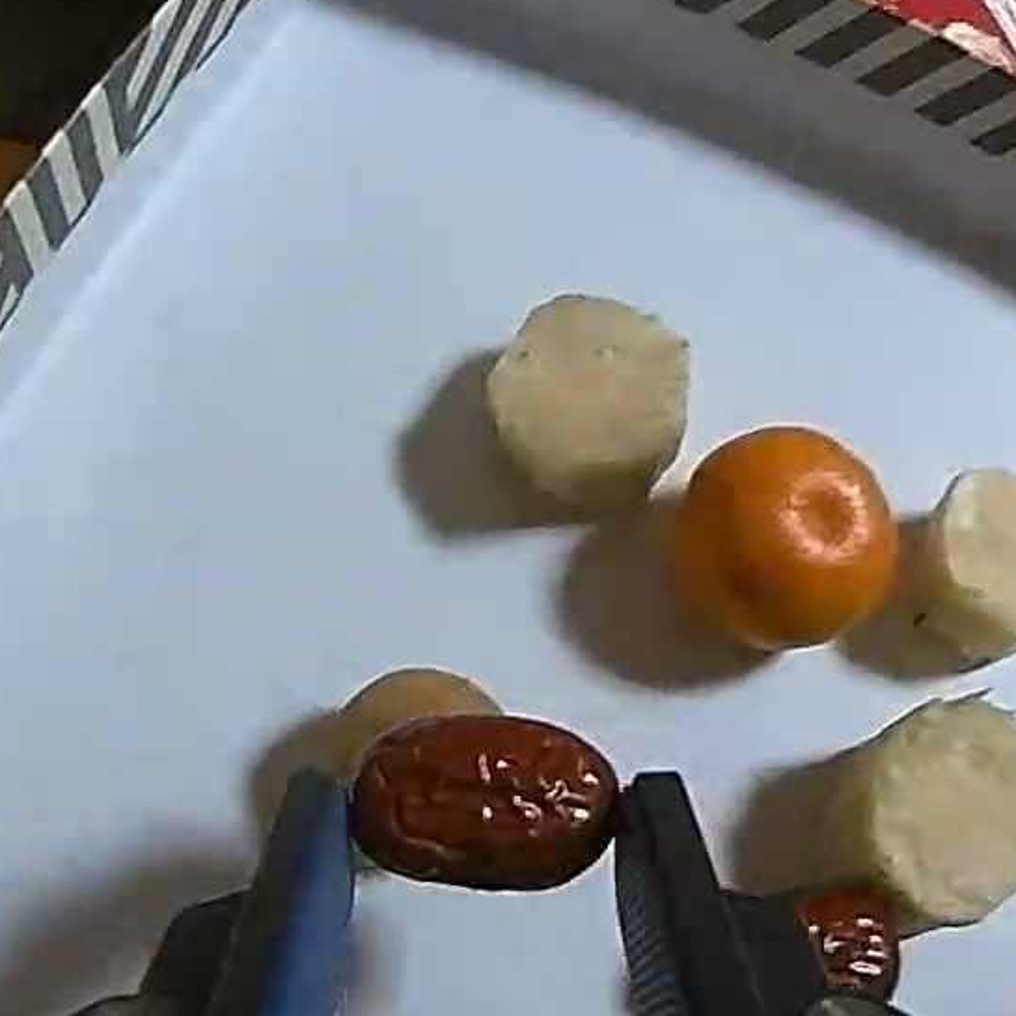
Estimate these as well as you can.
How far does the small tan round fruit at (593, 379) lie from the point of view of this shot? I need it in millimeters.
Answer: Somewhere near 172 mm.
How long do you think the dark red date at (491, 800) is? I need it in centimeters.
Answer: Maybe 2.7 cm.
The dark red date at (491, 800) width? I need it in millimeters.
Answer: Around 18 mm, I'd say.
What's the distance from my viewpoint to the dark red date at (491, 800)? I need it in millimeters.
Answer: I'd estimate 115 mm.
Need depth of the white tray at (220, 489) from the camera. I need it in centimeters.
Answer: 17.6 cm, roughly.
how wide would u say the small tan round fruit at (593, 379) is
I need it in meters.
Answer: 0.030 m
